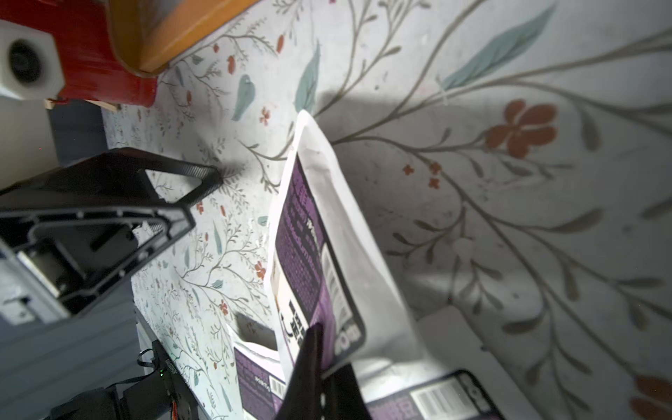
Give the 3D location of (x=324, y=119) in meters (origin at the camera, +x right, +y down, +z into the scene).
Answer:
(-0.001, -0.040, 0.116)

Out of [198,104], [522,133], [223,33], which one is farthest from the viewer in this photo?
[198,104]

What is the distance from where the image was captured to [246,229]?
0.178 m

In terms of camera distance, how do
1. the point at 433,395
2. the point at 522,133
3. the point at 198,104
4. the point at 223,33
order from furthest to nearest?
the point at 198,104
the point at 223,33
the point at 433,395
the point at 522,133

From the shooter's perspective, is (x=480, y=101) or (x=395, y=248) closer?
(x=480, y=101)

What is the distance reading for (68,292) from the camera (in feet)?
0.395

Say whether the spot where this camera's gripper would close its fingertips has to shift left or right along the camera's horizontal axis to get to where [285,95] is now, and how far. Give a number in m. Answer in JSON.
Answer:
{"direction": "left", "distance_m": 0.023}

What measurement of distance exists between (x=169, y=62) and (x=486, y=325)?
0.305 metres

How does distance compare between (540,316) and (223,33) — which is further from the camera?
(223,33)

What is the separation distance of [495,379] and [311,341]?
6.6 centimetres

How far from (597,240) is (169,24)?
239 millimetres

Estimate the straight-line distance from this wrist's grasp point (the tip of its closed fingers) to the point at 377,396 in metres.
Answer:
0.037

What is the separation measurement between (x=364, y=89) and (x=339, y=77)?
0.015 m

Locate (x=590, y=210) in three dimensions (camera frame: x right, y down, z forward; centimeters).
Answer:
(7.0, 0.1, 6.2)

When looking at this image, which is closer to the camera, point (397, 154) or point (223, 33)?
point (397, 154)

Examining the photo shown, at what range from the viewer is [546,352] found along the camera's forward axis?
72 mm

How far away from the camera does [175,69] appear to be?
22.1 centimetres

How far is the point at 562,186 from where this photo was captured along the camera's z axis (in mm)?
65

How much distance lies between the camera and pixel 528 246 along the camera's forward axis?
0.072 metres

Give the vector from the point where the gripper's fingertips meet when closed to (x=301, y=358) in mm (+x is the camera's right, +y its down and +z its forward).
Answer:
(-8, -8, -24)

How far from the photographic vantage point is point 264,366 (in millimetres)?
172

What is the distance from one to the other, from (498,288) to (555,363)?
0.024 m

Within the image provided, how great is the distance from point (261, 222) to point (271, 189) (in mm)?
25

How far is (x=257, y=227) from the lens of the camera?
16.9 cm

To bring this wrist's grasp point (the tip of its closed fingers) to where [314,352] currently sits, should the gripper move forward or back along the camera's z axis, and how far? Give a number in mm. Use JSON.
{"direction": "back", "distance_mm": 22}

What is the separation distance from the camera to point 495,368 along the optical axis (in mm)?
81

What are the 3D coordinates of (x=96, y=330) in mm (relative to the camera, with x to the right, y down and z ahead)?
(-529, 269, 542)
